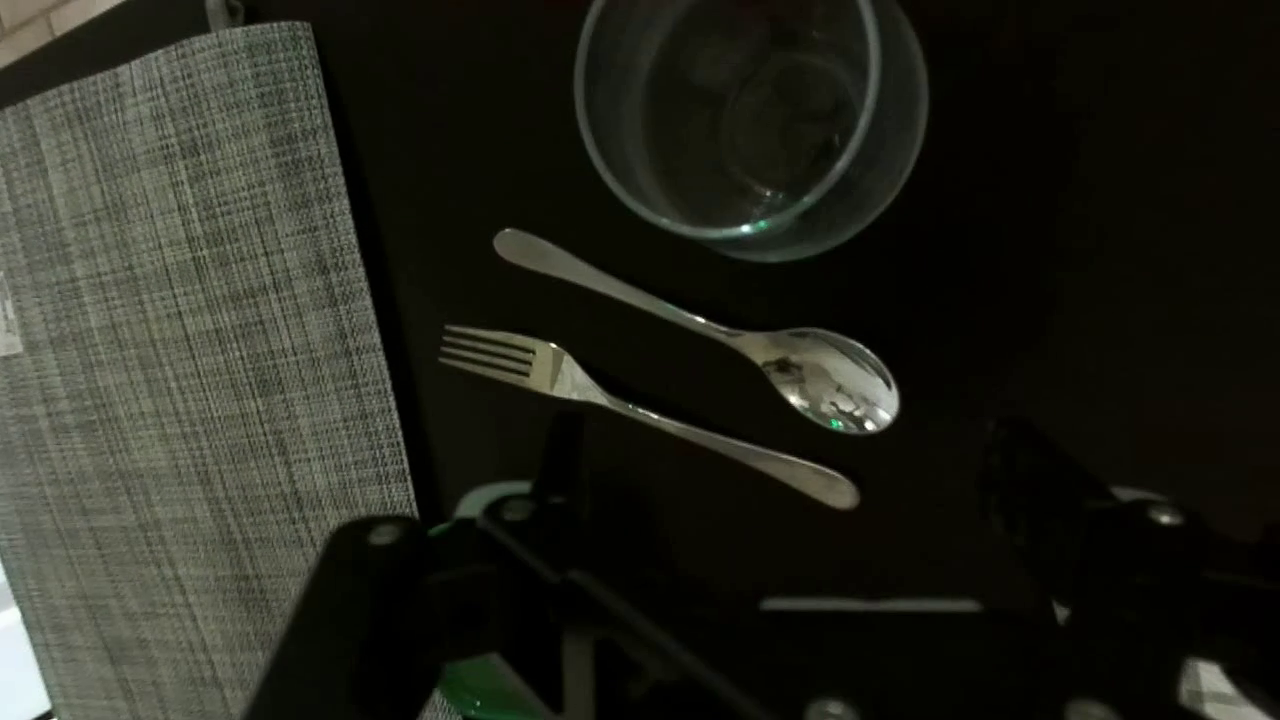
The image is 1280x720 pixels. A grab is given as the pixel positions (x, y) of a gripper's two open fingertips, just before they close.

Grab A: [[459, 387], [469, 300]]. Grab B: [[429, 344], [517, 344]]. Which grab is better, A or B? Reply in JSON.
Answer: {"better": "A", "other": "slips"}

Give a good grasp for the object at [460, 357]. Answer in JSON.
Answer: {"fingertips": [[462, 389], [478, 299]]}

